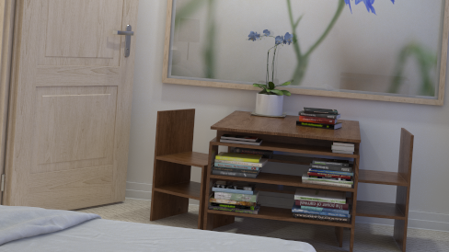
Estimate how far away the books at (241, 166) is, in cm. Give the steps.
Opposite edges: (214, 164), (260, 167)
Real span ≈ 23.8 cm
Span in pixels = √((260 − 214)² + (167 − 164)²) = 46 px
Focal length ≈ 810 px
Distance from the camera = focal length × real span / span in pixels = 810 × 23.8 / 46 = 419.1 cm
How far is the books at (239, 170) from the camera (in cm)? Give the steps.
Opposite edges: (211, 168), (260, 171)
Real span ≈ 24.7 cm
Span in pixels = √((260 − 211)² + (171 − 168)²) = 49 px
Distance from the camera = focal length × real span / span in pixels = 810 × 24.7 / 49 = 408.3 cm
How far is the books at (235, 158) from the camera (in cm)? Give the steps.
Opposite edges: (215, 157), (260, 159)
Real span ≈ 23.1 cm
Span in pixels = √((260 − 215)² + (159 − 157)²) = 45 px
Distance from the camera = focal length × real span / span in pixels = 810 × 23.1 / 45 = 415.8 cm
